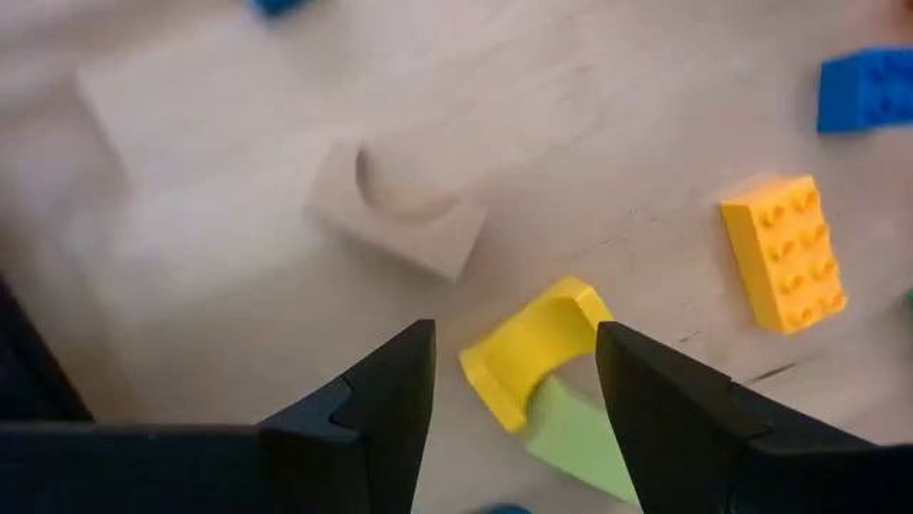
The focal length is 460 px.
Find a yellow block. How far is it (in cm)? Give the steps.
Position in the image: (778, 229)
Endpoints: (765, 185), (808, 326)
Span in pixels = sqrt((808 - 765)^2 + (326 - 185)^2) = 147 px
Actual span: about 6.5 cm
Depth = focal length * actual span / span in pixels = 460 * 6.5 / 147 = 20.3 cm
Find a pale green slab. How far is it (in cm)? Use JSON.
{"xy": [568, 436], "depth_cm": 18.6}
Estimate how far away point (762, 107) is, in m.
0.21
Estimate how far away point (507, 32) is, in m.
0.19
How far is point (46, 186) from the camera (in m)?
0.17
